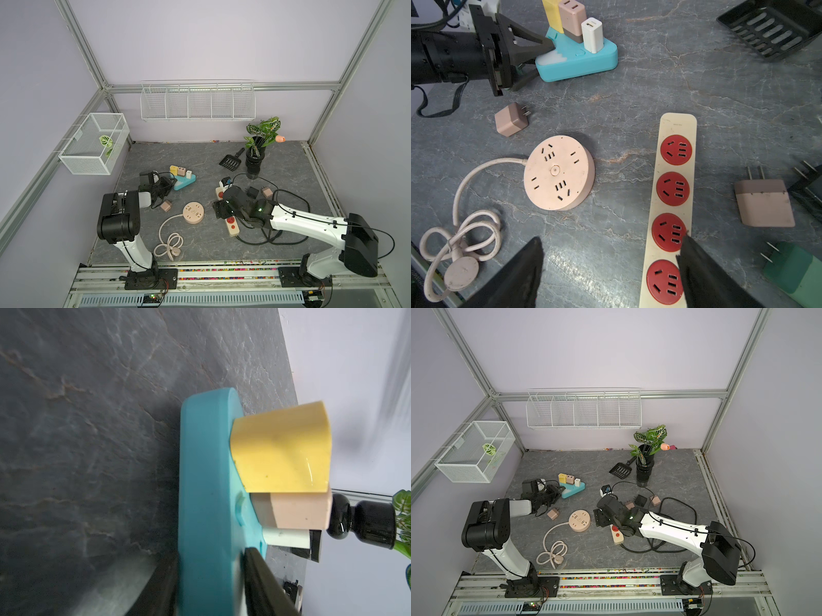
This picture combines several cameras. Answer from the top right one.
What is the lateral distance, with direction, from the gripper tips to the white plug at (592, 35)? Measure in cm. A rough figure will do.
Left by 3 cm
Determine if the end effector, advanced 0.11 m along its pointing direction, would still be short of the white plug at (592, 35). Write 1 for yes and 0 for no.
1
